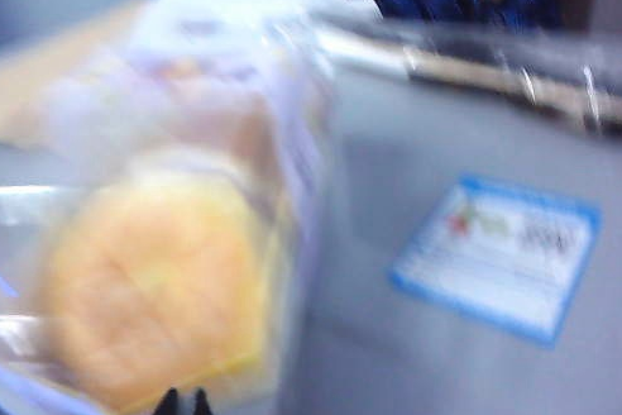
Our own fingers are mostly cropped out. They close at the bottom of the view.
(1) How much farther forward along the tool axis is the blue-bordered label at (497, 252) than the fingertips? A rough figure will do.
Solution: That'd be 8 centimetres.
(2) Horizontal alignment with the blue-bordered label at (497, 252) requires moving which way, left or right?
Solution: I'd say right.
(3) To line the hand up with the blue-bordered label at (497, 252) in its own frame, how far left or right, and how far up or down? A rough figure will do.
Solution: It's 9 centimetres to the right and 3 centimetres down in the gripper's frame.
